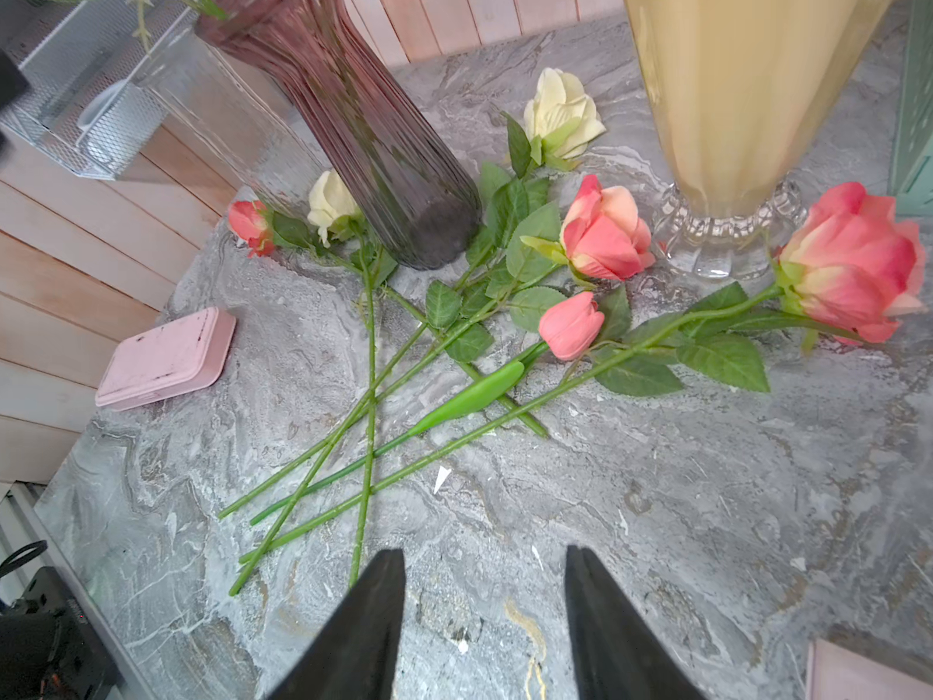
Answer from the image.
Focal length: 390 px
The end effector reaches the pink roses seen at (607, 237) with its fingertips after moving 7.7 centimeters right, 3.2 centimeters up and 19.9 centimeters forward.
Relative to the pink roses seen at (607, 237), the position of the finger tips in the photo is lower.
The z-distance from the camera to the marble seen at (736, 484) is 21.5 centimeters.
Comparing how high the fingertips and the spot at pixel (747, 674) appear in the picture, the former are higher.
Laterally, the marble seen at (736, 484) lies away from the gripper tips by 13.6 centimeters right.
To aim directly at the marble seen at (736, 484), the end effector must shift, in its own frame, down.
